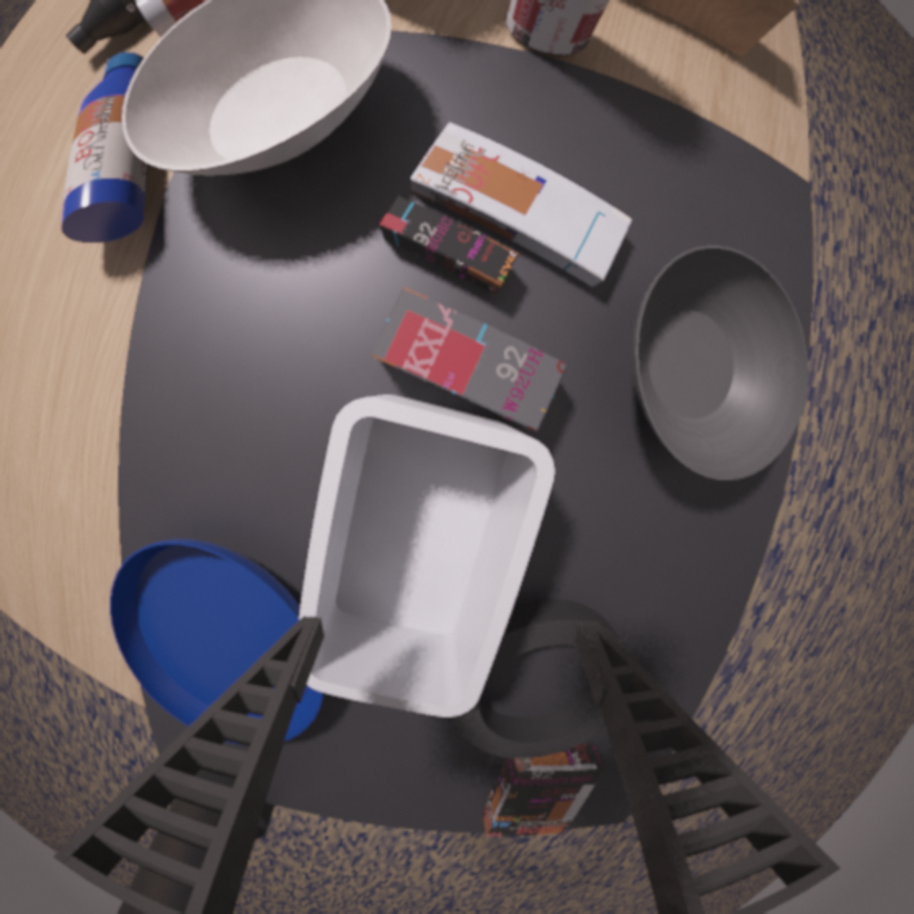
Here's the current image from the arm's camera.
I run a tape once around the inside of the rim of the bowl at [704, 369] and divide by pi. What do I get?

4.4 inches

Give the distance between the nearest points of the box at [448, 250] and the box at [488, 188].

0.5 inches

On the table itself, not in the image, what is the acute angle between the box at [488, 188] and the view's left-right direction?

27 degrees

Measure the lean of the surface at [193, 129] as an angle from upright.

35 degrees

